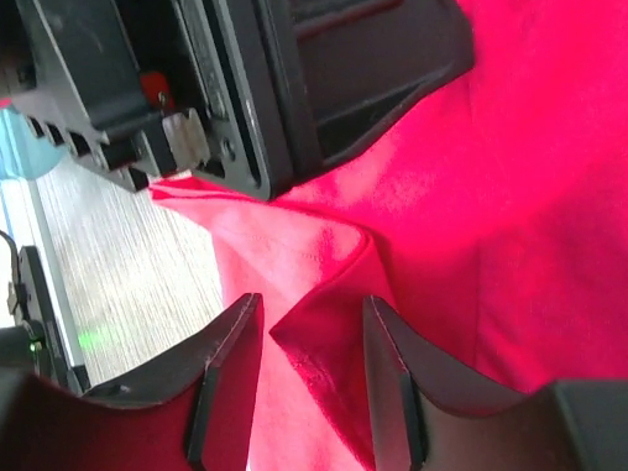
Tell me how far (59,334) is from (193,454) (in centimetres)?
37.5

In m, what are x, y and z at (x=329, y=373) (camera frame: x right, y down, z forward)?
(0.005, 0.041, 0.141)

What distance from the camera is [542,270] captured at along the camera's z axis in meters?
0.125

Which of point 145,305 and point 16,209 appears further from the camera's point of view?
point 16,209

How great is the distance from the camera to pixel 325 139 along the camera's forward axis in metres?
0.092

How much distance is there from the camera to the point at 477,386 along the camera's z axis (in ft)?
0.249

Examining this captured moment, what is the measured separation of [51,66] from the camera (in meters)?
0.079

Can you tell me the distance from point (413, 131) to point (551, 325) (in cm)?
6.7

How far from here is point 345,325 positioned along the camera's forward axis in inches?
5.73

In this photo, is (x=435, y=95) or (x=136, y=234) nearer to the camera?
(x=435, y=95)

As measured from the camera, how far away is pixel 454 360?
0.298ft

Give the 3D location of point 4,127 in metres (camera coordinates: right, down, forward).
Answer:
(-0.210, -0.073, 0.330)

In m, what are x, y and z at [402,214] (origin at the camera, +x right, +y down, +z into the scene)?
(0.027, -0.006, 0.149)

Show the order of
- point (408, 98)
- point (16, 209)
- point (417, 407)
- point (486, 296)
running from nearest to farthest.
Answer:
point (417, 407), point (408, 98), point (486, 296), point (16, 209)

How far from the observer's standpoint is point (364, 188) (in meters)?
0.158

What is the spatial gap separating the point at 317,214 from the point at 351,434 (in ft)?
0.236

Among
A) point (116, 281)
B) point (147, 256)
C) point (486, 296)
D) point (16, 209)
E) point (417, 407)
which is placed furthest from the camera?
point (16, 209)

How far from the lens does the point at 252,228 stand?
0.190 m

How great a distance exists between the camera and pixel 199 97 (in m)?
0.080

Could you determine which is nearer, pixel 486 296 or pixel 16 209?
pixel 486 296

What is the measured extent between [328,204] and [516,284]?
6.7 cm

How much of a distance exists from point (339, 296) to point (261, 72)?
8.6 centimetres
